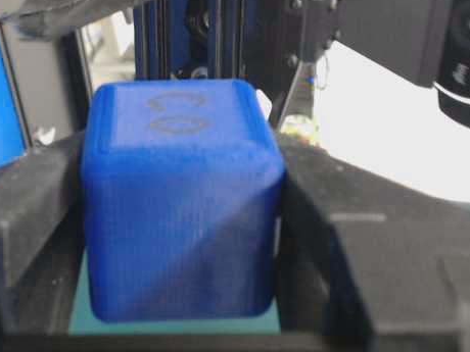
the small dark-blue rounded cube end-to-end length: 5 centimeters
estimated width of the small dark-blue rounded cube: 3 centimeters
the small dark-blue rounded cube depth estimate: 11 centimeters
